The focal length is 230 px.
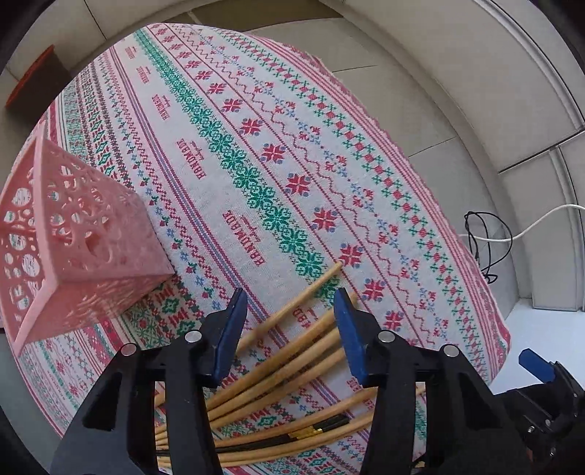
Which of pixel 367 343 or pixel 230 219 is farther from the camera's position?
pixel 230 219

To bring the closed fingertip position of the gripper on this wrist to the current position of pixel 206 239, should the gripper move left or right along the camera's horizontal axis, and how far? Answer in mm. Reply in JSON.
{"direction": "left", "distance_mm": 54}

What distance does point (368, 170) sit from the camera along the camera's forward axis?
149 millimetres

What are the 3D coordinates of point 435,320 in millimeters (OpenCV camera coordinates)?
(110, 63, 140)

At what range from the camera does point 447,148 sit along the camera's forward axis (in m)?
0.461

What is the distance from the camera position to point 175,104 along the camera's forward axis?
0.147 m

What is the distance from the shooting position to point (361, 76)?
46.7cm

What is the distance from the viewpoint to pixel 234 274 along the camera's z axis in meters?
0.135

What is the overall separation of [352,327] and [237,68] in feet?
0.707

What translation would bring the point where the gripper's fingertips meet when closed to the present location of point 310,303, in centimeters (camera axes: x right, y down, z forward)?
(1.1, 0.6, 0.6)

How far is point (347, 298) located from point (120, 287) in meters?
0.111

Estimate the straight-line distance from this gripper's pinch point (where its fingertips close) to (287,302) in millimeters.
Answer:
7

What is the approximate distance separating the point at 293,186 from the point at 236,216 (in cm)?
4.2

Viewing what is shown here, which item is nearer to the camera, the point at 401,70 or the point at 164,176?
the point at 164,176

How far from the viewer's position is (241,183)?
142mm

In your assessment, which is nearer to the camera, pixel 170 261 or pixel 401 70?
pixel 170 261

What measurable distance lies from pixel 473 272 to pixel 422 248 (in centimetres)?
6.9

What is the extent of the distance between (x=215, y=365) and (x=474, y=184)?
682 mm

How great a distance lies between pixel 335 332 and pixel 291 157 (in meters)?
0.118

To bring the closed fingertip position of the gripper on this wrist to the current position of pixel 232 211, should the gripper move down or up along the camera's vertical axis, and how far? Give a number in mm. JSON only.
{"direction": "up", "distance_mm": 52}

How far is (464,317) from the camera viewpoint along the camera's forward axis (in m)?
0.141

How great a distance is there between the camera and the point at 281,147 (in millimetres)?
147

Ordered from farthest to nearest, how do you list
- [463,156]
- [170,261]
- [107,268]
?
[463,156], [170,261], [107,268]

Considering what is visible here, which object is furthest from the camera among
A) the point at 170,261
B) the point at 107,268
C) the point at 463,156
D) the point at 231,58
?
the point at 463,156

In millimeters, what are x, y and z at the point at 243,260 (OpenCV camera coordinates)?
(-30, 14, 137)

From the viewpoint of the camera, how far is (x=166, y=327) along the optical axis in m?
0.127

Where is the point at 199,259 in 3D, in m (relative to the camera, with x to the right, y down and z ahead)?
(-0.059, 0.013, 0.135)
